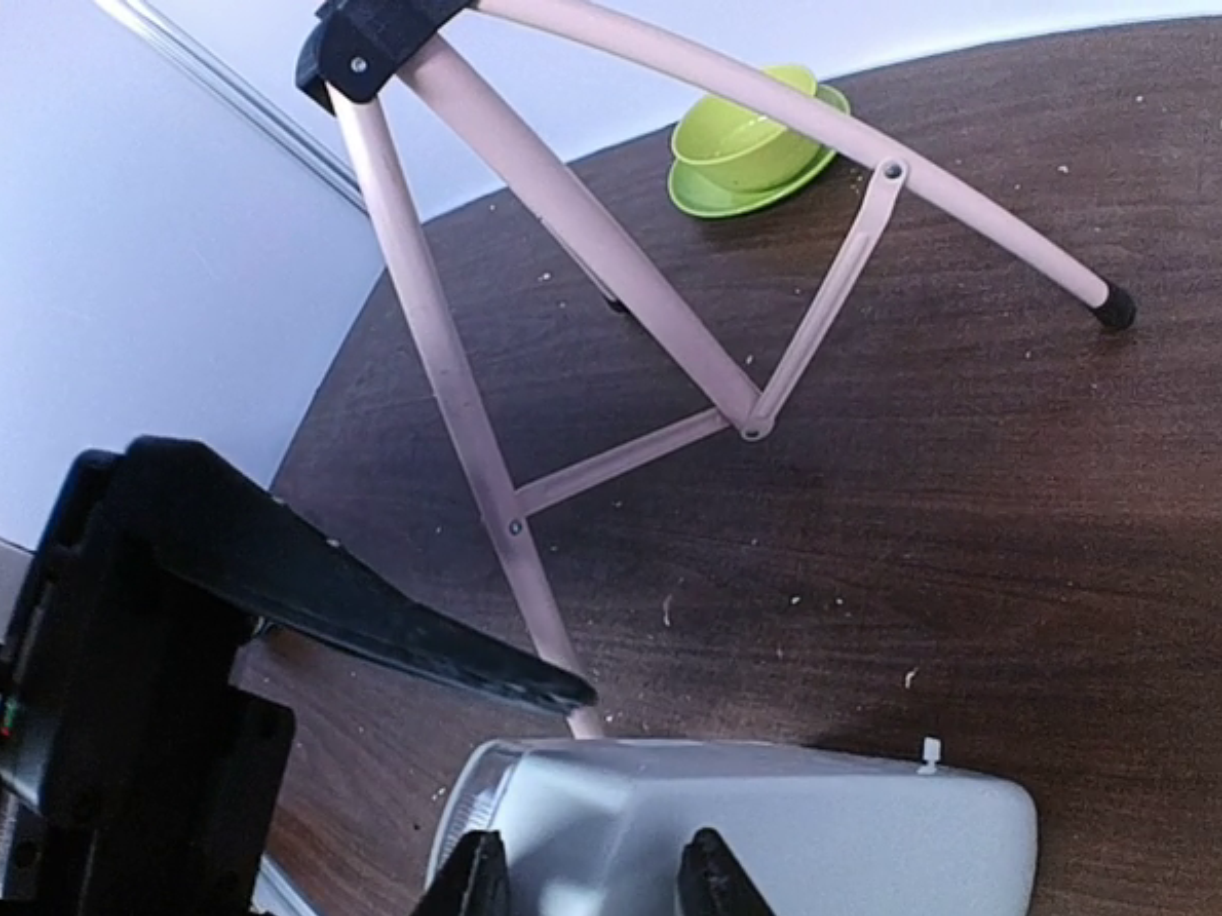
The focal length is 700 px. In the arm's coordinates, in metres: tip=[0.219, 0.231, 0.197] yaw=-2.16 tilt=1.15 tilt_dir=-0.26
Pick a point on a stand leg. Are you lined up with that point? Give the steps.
Stand leg: pixel (391, 206)
Going straight down, the gripper lands at: (592, 861)
Gap right in the picture ≈ -0.040 m
Gap up in the picture ≈ 0.164 m
Picture right, in the arm's axes = (cos(yaw), sin(yaw)) = (cos(-2.16), sin(-2.16)) = (-0.556, -0.831)
Picture up, in the arm's axes = (-sin(yaw), cos(yaw)) = (0.831, -0.556)
Move = gap right × picture right + gap up × picture up = -0.040 × (-0.556, -0.831) + 0.164 × (0.831, -0.556) = (0.159, -0.058) m
New position = tip + move = (0.219, 0.231) + (0.159, -0.058) = (0.378, 0.173) m
Distance to move = √(0.159² + (-0.058)²) = 0.169 m
Lined up (within 0.02 m)? 0.169 ≥ 0.02, so no
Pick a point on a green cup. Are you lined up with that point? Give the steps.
Green cup: pixel (746, 155)
Going straight down, the gripper lands at: (592, 861)
Gap right in the picture ≈ 0.029 m
Gap up in the picture ≈ 0.394 m
Picture right, in the arm's axes = (cos(yaw), sin(yaw)) = (cos(-2.16), sin(-2.16)) = (-0.556, -0.831)
Picture up, in the arm's axes = (-sin(yaw), cos(yaw)) = (0.831, -0.556)
Move = gap right × picture right + gap up × picture up = 0.029 × (-0.556, -0.831) + 0.394 × (0.831, -0.556) = (0.311, -0.243) m
New position = tip + move = (0.219, 0.231) + (0.311, -0.243) = (0.530, -0.012) m
Distance to move = √(0.311² + (-0.243)²) = 0.395 m
Lined up (within 0.02 m)? 0.395 ≥ 0.02, so no
